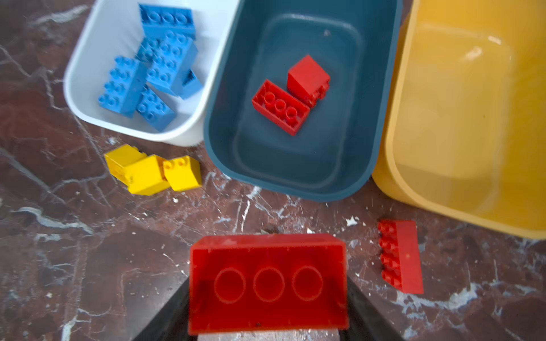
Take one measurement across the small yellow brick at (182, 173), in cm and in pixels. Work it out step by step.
Physical size ≈ 3.7 cm
Edges: (179, 158), (186, 189)
Size in the image = sqrt((186 - 179)^2 + (189 - 158)^2) = 32 px
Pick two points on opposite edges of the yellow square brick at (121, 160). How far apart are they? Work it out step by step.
Physical size ≈ 4.1 cm
Edges: (112, 174), (131, 146)
Size in the image = sqrt((131 - 112)^2 + (174 - 146)^2) = 34 px
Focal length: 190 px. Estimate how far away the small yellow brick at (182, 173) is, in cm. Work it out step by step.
Depth = focal length * physical size / size in the image = 190 * 3.7 / 32 = 22.0 cm
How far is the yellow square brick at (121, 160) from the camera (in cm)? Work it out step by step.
Depth = focal length * physical size / size in the image = 190 * 4.1 / 34 = 22.9 cm
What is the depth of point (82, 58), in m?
0.215
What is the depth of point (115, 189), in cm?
25.4
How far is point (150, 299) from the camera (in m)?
0.229
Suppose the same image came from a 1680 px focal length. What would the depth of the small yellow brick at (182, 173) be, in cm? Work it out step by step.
Depth = focal length * physical size / size in the image = 1680 * 3.7 / 32 = 194.2 cm
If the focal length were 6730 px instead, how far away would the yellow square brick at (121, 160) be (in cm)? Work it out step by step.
Depth = focal length * physical size / size in the image = 6730 * 4.1 / 34 = 811.6 cm
